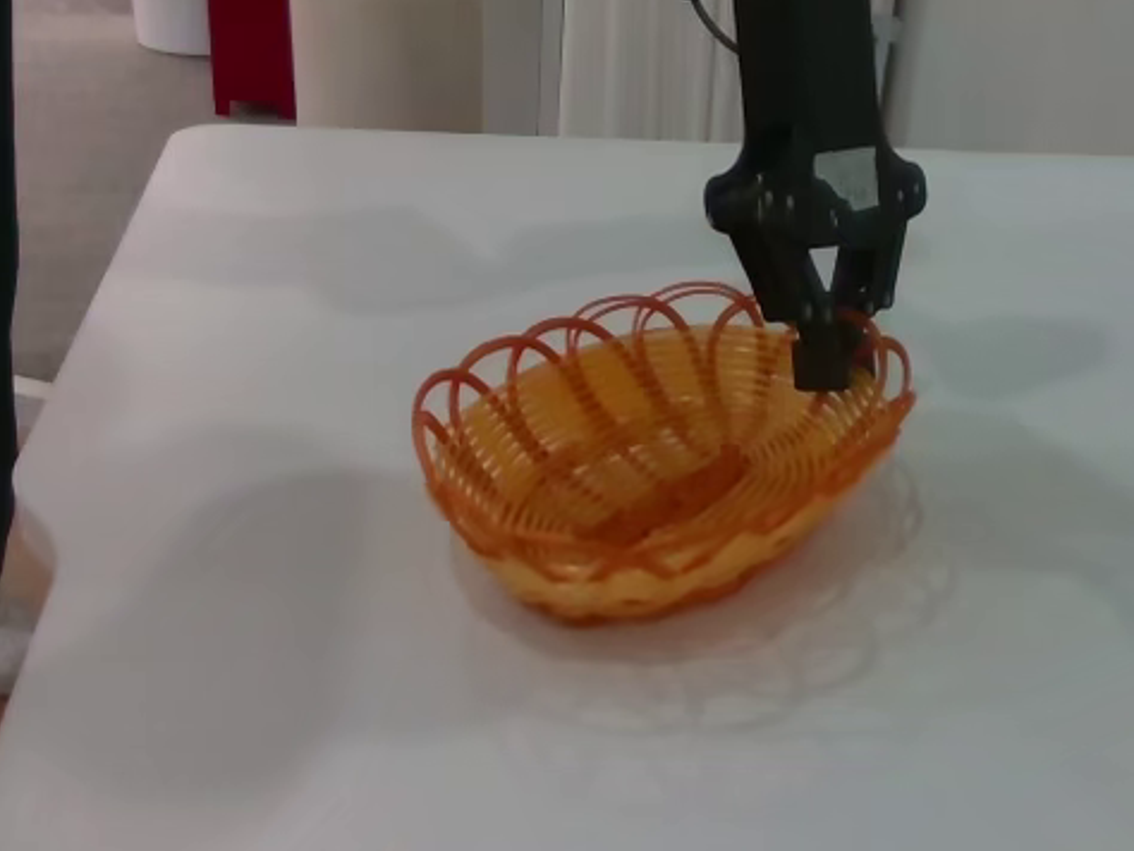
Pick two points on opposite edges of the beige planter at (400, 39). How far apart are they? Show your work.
Physical size ≈ 32.4 cm
Opposite edges: (293, 39), (482, 39)
Size in pixels = 482 - 293 = 189 px
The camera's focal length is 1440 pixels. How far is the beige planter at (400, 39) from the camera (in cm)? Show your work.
Distance from the camera = focal length * physical size / size in pixels = 1440 * 32.4 / 189 = 246.9 cm
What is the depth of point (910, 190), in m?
0.479
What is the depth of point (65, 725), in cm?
37.0
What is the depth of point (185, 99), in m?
3.369
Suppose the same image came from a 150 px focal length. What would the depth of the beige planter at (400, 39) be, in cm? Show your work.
Distance from the camera = focal length * physical size / size in pixels = 150 * 32.4 / 189 = 25.7 cm
